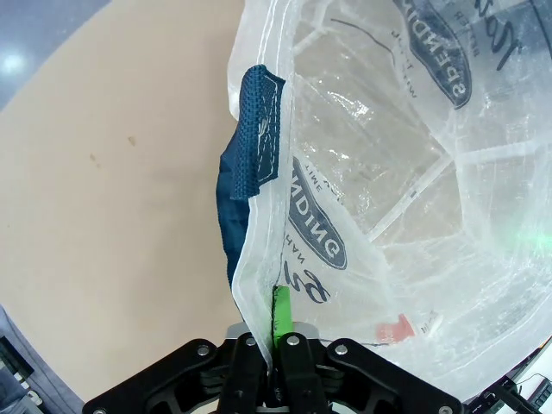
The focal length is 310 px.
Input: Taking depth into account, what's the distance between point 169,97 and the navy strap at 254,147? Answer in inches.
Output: 11.1
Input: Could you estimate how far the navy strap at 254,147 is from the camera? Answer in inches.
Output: 4.1
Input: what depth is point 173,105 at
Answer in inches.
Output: 13.3
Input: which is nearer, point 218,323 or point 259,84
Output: point 259,84
